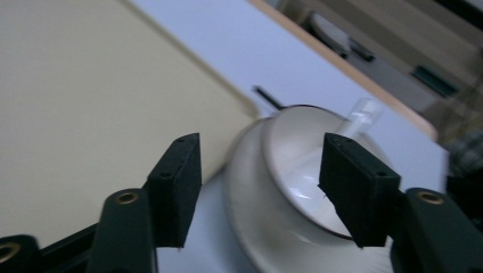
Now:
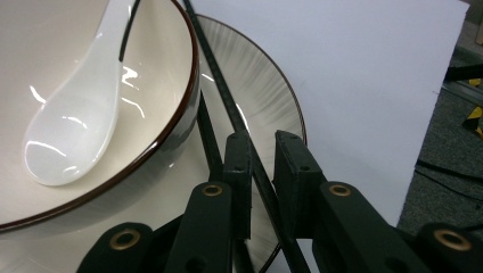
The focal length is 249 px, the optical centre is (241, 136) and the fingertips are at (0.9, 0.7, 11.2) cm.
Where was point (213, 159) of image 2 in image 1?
[368, 221]
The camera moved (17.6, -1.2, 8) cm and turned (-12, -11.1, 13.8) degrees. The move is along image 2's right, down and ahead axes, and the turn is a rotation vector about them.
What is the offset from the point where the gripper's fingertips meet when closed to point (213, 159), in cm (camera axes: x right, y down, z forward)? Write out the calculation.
Same point in image 1: (368, 221)
Lens distortion: small
Corrected for the turn = (368, 221) rotated by (12, 11.1, -13.8) degrees = (442, 132)
Parallax in x = 442 - 213 = 229 px
Pixels from centre = 442 - 241 = 201 px
Depth = (focal length * move right - pixels from centre * move ahead) / parallax = (249 * 17.6 - 201 * 8) / 229 = (4382.4 - 1608) / 229 = 2774.4 / 229 = 12.1 cm
Right of the camera = (x - centre x) * depth / focal length = (213 - 241) * 12.1 / 249 = -1.4 cm
Down from the camera = (y - centre y) * depth / focal length = (159 - 136) * 12.1 / 249 = 1.1 cm
Offset = (right, down, depth) - fingertips = (-1.4, 1.1, 12.1) - (0.9, 0.7, 11.2) = (-2.3, 0.4, 0.9) cm
If I closed now, would that point be between the fingertips? maybe
